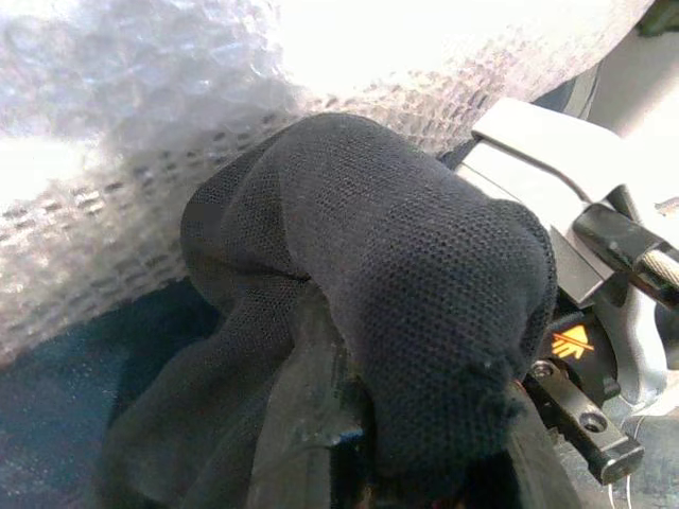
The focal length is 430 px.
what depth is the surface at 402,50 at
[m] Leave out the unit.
0.126

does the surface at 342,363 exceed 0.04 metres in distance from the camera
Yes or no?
yes

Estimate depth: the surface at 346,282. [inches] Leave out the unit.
2.4

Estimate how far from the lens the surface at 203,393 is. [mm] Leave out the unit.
121

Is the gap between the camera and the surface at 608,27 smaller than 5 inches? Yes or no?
no

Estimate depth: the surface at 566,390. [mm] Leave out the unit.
108

